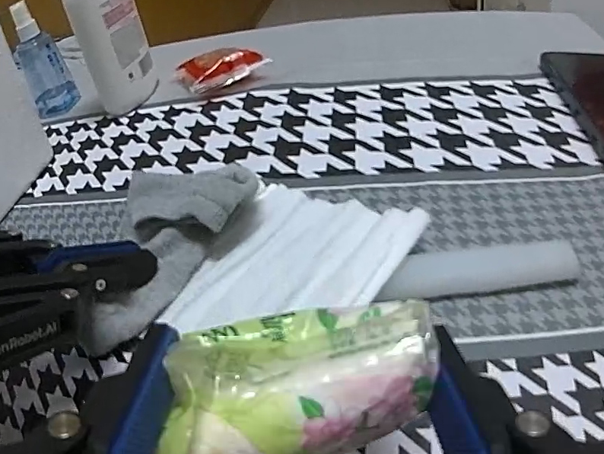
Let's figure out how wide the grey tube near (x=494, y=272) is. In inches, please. ~0.8 in
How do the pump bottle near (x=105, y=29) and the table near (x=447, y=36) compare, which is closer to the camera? the pump bottle
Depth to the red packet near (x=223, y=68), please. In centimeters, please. ~37.7 cm
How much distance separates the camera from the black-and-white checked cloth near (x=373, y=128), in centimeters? ~31.2 cm
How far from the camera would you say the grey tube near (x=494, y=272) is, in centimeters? ~19.6 cm
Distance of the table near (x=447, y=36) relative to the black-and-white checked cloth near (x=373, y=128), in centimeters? ~17.8 cm
